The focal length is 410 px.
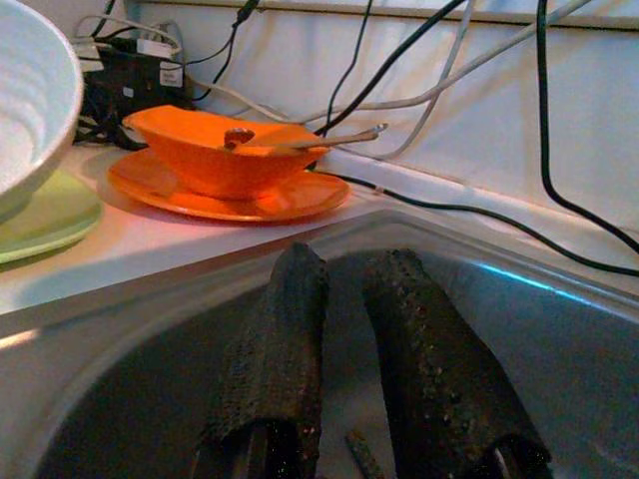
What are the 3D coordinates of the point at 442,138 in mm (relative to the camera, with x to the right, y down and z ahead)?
(137, -106, 442)

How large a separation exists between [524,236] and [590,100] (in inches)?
5.26

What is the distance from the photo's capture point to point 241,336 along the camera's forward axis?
69 mm

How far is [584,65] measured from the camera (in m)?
0.347

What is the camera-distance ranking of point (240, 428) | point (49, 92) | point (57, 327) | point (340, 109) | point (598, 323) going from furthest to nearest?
point (340, 109), point (598, 323), point (49, 92), point (57, 327), point (240, 428)

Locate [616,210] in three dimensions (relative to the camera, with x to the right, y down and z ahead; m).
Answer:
(0.270, -0.022, 0.360)

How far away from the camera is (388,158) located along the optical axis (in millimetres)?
491

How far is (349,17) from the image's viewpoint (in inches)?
18.53

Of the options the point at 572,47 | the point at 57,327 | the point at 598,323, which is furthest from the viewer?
the point at 572,47

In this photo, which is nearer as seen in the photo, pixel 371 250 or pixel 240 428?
pixel 240 428

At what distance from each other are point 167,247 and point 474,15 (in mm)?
344

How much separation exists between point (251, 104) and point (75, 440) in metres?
0.521

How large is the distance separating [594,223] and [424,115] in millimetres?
196

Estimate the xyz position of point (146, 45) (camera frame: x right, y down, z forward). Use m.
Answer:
(-0.260, -0.285, 0.601)

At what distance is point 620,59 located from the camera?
0.333 meters

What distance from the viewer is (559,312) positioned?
0.314 meters

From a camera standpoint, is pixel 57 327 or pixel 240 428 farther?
pixel 57 327

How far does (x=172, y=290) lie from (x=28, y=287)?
68mm

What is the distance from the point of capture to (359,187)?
480 mm

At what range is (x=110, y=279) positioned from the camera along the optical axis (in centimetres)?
21.8

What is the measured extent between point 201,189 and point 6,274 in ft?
0.551

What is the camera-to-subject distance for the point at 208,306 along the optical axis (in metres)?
0.220
